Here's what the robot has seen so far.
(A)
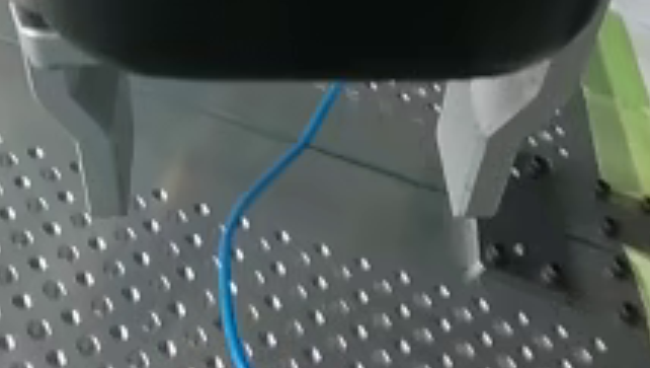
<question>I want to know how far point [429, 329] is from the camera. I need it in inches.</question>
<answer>16.7 in.</answer>
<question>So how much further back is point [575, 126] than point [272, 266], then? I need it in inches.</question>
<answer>6.8 in.</answer>
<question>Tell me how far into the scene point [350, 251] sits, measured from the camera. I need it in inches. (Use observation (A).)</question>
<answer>17.4 in.</answer>
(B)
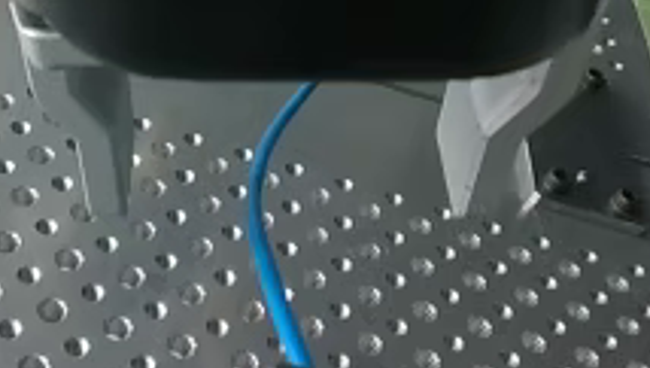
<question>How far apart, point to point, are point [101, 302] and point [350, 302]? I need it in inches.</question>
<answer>3.3 in.</answer>
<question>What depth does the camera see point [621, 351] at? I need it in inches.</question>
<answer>13.5 in.</answer>
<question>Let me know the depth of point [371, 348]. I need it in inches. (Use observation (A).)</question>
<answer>15.9 in.</answer>
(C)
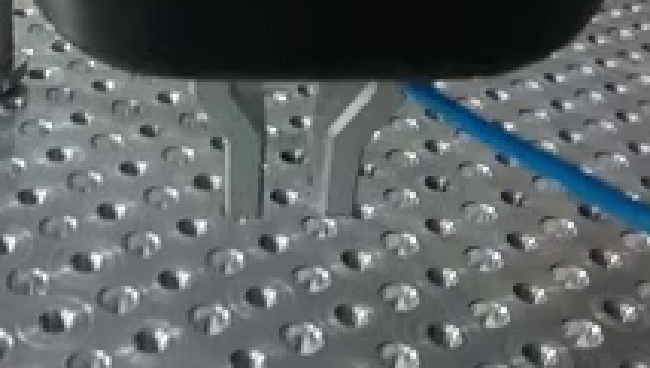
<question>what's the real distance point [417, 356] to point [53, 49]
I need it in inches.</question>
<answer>6.1 in.</answer>
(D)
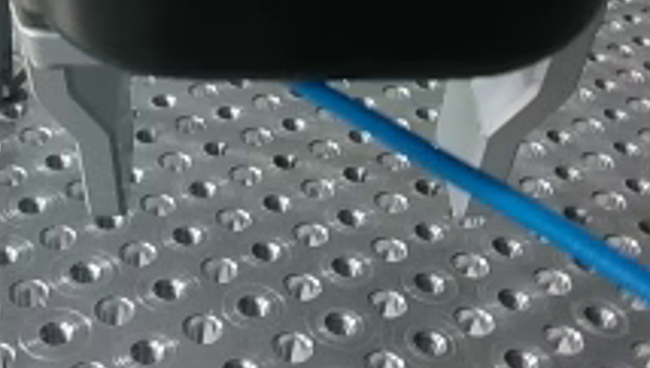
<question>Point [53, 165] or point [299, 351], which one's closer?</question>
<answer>Point [299, 351].</answer>
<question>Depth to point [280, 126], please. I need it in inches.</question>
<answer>10.8 in.</answer>
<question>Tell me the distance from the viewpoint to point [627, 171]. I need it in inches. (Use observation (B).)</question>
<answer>16.4 in.</answer>
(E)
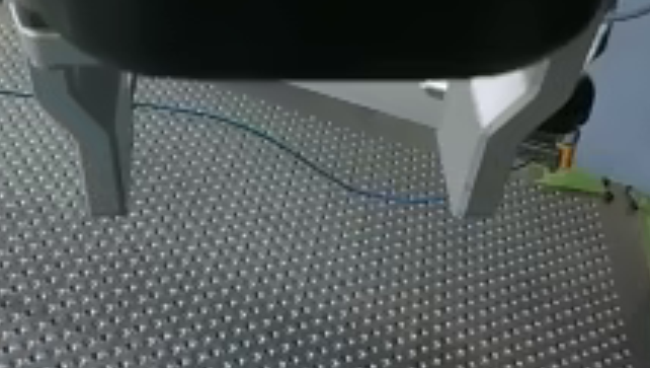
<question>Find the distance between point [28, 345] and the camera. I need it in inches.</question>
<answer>25.6 in.</answer>
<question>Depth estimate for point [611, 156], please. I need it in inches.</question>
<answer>46.2 in.</answer>
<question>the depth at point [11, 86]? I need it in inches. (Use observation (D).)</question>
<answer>10.4 in.</answer>
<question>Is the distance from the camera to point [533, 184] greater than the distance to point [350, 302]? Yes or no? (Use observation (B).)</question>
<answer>Yes.</answer>
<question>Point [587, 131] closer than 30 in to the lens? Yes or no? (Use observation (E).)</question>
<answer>No.</answer>
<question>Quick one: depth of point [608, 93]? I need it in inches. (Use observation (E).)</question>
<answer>45.8 in.</answer>
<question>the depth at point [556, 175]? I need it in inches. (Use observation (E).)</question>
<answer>42.9 in.</answer>
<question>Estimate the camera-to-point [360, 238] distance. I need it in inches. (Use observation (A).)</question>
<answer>17.7 in.</answer>
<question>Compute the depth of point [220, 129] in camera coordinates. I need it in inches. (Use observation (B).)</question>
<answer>13.6 in.</answer>
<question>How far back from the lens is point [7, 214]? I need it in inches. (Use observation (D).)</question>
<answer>8.8 in.</answer>
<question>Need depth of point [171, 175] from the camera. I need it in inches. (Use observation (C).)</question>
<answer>9.3 in.</answer>
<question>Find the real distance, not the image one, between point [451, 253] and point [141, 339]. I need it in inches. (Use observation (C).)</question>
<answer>3.2 in.</answer>
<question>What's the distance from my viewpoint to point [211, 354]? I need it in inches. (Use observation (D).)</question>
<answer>7.8 in.</answer>
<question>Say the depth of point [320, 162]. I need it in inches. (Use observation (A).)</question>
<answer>18.8 in.</answer>
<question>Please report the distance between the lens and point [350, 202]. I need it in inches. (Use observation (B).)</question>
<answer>13.6 in.</answer>
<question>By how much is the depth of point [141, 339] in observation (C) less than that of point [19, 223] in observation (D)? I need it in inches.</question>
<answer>1.3 in.</answer>
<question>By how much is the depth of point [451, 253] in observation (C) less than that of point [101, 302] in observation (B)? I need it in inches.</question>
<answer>1.8 in.</answer>
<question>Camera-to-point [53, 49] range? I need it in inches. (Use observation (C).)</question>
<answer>11.1 in.</answer>
